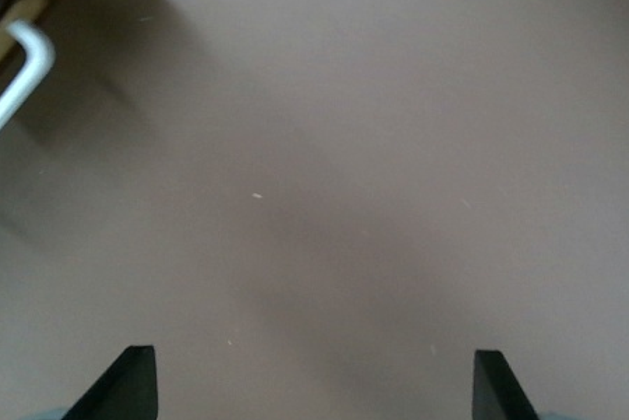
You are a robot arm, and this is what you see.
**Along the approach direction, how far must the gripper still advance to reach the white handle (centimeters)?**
21.0

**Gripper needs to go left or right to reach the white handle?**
left

